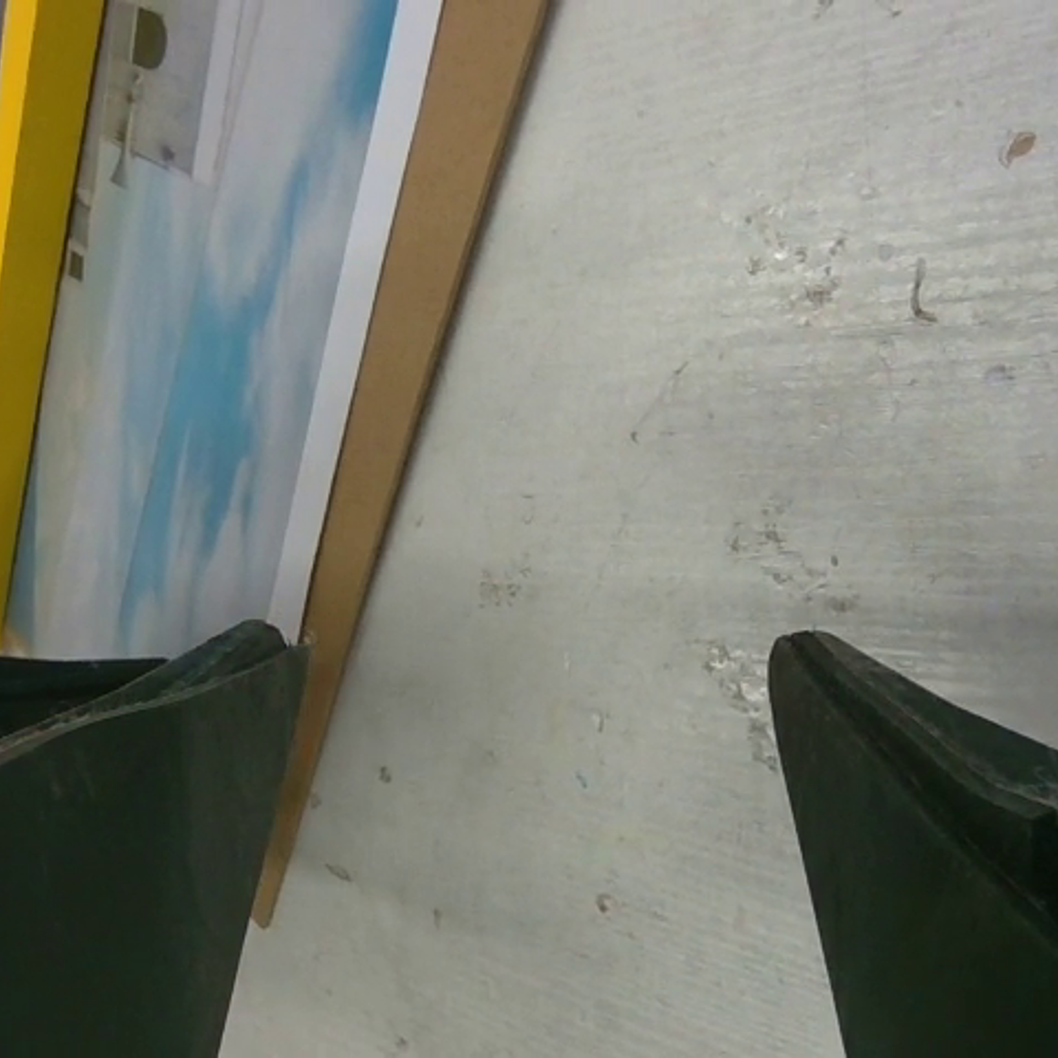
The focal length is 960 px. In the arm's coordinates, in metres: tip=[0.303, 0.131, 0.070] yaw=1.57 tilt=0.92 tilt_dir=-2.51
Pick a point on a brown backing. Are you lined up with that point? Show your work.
Brown backing: at (463, 111)
Where the gripper would land if it went straight down: (727, 572)
Error right in the picture ≈ -0.069 m
Error up in the picture ≈ 0.101 m
Picture right, in the arm's axes = (cos(yaw), sin(yaw)) = (cos(1.57), sin(1.57)) = (0.001, 1.000)
Picture up, in the arm's axes = (-sin(yaw), cos(yaw)) = (-1.000, 0.001)
Move = error right × picture right + error up × picture up = -0.069 × (0.001, 1.000) + 0.101 × (-1.000, 0.001) = (-0.101, -0.069) m
Goal = tip + move = (0.303, 0.131) + (-0.101, -0.069) = (0.202, 0.062) m
Distance to move = √((-0.101)² + (-0.069)²) = 0.122 m
Lined up (within 0.02 m)? 0.122 ≥ 0.02, so no
